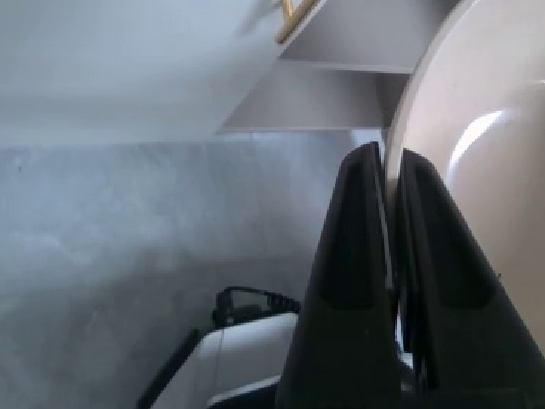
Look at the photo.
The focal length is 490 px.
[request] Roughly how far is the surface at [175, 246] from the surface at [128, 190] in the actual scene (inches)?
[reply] About 5.1 inches
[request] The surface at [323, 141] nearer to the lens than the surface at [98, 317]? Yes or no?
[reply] No
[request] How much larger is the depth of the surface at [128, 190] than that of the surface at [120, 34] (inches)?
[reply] About 19.1 inches
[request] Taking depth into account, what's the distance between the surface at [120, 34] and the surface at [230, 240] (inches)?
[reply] About 22.9 inches
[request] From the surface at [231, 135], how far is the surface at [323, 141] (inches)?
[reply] About 8.1 inches
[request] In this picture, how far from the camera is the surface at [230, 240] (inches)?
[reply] About 37.8 inches
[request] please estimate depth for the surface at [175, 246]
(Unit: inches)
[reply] About 36.5 inches
